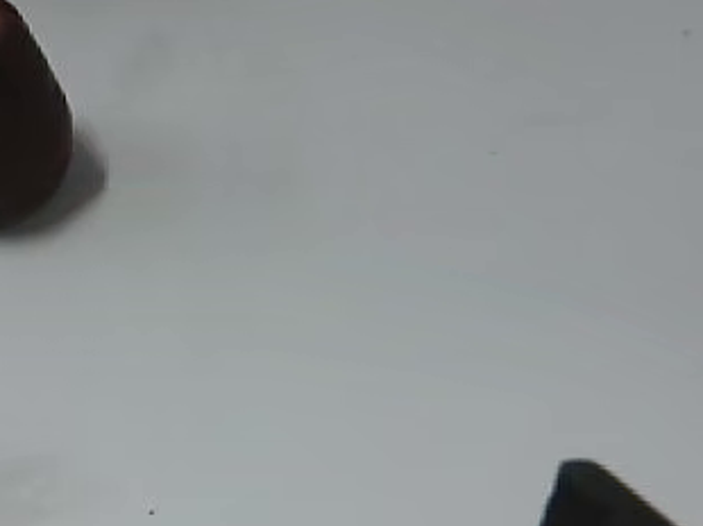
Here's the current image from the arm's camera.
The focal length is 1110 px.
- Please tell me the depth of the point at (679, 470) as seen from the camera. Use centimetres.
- Approx. 38.4 cm
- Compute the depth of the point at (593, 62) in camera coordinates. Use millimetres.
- Approx. 529 mm
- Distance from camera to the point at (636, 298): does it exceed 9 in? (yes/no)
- Yes
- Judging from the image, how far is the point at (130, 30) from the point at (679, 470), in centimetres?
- Approx. 32.8 cm
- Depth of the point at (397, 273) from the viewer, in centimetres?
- Approx. 44.3 cm
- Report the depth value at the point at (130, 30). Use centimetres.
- Approx. 54.5 cm
